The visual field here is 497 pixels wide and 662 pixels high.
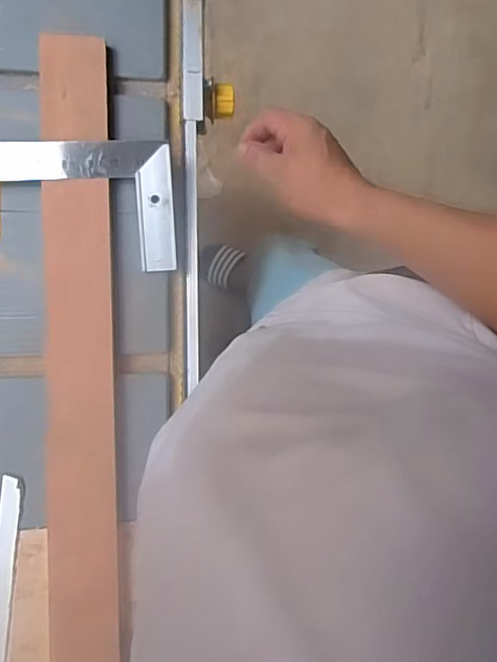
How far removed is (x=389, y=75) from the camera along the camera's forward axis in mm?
1394

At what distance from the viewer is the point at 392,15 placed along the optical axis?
1.347m

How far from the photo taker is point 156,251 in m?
0.571

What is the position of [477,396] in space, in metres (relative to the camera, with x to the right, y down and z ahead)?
(0.104, 0.029, 0.244)

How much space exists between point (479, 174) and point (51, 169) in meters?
1.220

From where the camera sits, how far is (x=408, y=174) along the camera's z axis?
1.434 metres

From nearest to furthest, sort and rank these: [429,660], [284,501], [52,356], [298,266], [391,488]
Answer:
[429,660] → [391,488] → [284,501] → [52,356] → [298,266]

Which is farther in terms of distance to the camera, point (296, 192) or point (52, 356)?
point (52, 356)

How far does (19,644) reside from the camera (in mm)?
581

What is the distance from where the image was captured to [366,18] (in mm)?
1358

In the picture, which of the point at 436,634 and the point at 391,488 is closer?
the point at 436,634

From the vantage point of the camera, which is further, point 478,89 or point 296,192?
point 478,89

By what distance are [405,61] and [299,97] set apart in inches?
11.58

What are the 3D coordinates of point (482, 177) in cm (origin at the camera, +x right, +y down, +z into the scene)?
(63.0, -41.4, 140.9)

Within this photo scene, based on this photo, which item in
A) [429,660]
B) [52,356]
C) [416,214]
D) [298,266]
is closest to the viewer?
[429,660]

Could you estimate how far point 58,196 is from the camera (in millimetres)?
550

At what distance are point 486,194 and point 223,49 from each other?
803mm

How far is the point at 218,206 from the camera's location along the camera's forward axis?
57.40 inches

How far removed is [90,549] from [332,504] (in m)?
0.406

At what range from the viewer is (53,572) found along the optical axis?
1.854 ft

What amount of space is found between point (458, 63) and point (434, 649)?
1.528 meters

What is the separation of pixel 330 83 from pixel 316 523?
1416 mm

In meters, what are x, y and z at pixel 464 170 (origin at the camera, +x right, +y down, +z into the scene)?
(0.582, -0.434, 1.412)
